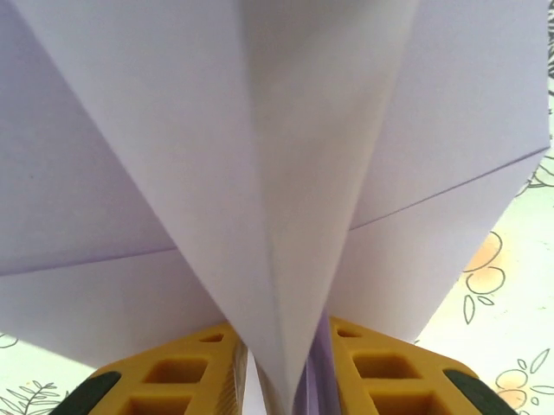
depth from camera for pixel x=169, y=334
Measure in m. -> 0.099 meters
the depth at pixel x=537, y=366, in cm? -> 10.2 centimeters
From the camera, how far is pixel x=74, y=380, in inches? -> 4.0 inches
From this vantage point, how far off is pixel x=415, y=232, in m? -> 0.083 meters
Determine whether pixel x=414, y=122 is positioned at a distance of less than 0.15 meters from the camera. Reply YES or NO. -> YES
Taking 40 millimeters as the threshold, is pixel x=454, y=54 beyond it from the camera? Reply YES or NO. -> YES
